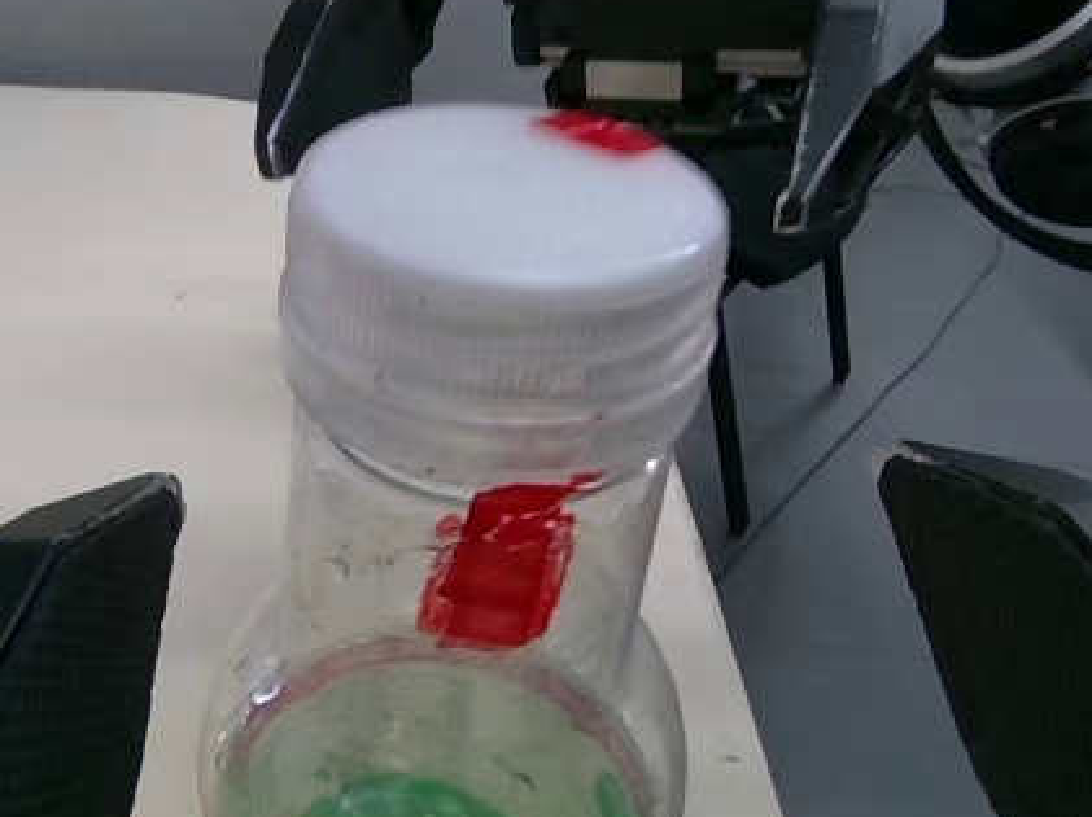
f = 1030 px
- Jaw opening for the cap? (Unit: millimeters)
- I'd put it at 36 mm.
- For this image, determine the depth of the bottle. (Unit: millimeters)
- 75 mm or so.
